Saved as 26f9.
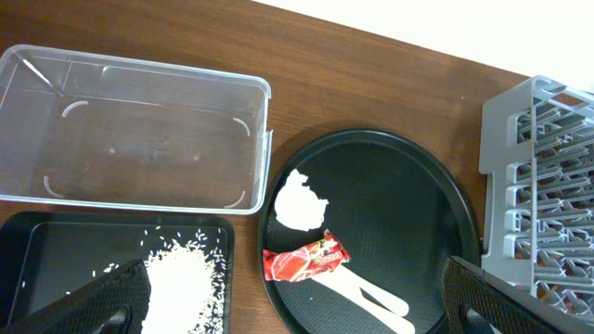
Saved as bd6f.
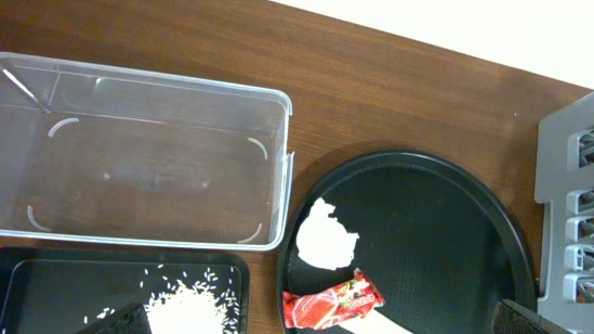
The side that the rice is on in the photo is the left.
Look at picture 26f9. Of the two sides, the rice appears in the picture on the left.
